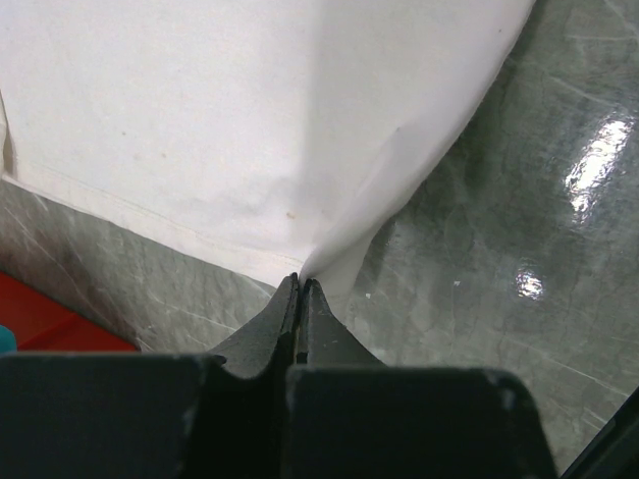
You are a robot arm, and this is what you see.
Find the real distance, not the image one, between the point at column 551, row 38 and the point at column 367, row 184. (in centimeters) Just the number. -> 8.3
Of the point at column 529, row 354 and the point at column 81, row 194, which has the smaller depth? -> point at column 529, row 354
What's nearer the camera in this picture, the point at column 551, row 38 or the point at column 367, row 184? -> point at column 551, row 38
